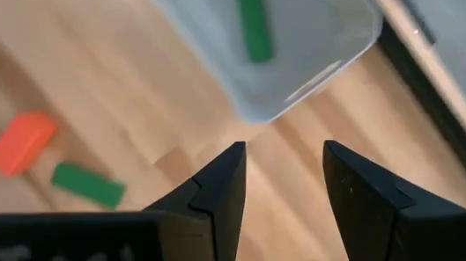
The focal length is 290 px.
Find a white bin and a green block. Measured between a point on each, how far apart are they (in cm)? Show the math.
White bin: at (322, 11), depth: about 29.8 cm
Green block: at (74, 178), depth: about 32.1 cm
Offset in the image plane: about 33.0 cm
Depth offset = 32.1 - 29.8 = 2.3 cm
Total distance = sqrt(offset in the image plane^2 + depth offset^2) = sqrt(33.0^2 + 2.3^2) = 33.1 cm
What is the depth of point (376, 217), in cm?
6.7
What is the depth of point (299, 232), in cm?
33.4
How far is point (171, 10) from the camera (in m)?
0.303
